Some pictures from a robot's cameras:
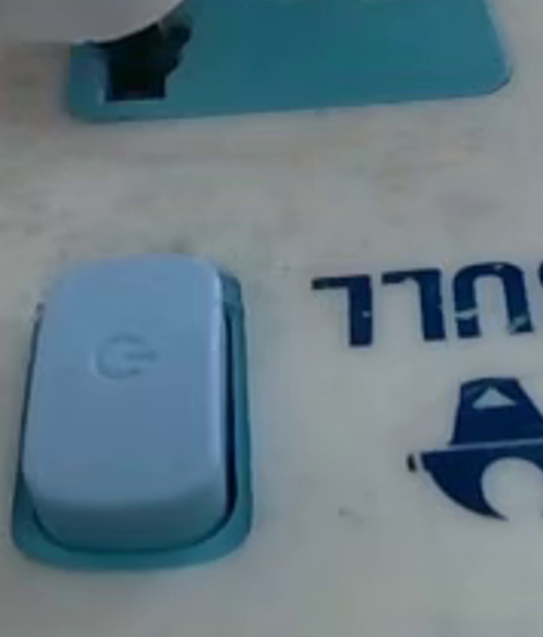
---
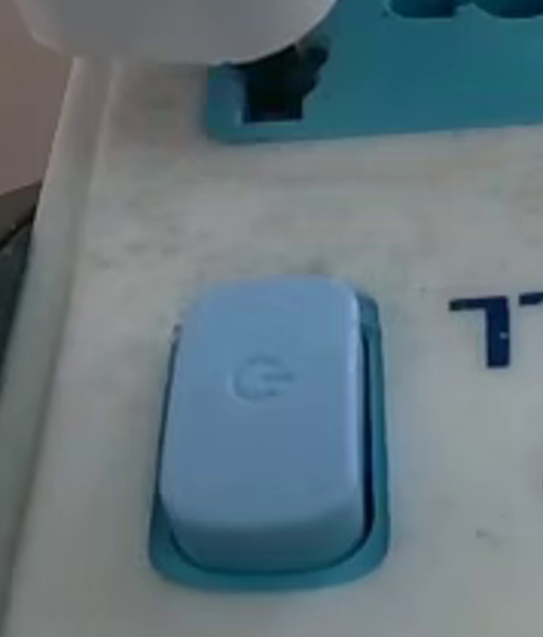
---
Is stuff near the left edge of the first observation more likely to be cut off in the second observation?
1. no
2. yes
1. no
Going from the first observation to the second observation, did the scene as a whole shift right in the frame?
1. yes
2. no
1. yes
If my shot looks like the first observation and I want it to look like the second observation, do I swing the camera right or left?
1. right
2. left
2. left
